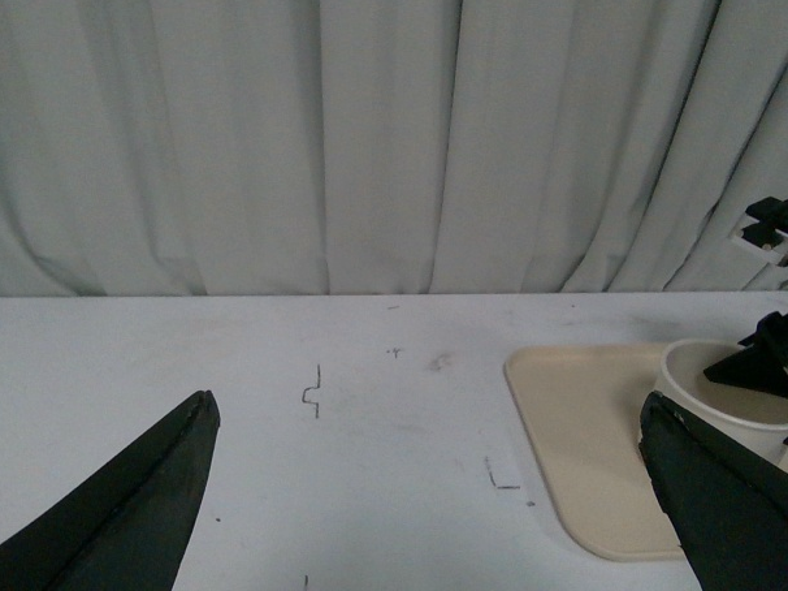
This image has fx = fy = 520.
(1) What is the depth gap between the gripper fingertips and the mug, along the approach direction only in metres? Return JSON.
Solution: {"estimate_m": 0.155}
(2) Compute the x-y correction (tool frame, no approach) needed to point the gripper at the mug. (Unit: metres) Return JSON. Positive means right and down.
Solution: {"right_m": 0.237, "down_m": 0.167}
